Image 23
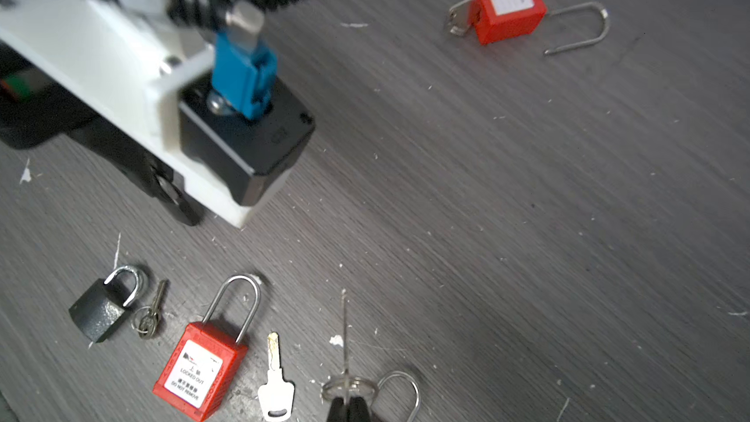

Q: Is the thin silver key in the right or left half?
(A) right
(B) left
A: (B)
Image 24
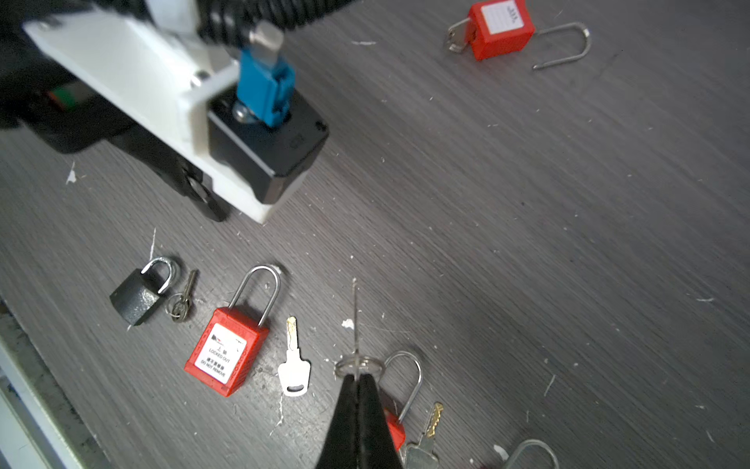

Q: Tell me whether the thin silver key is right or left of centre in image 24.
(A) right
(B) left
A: (B)
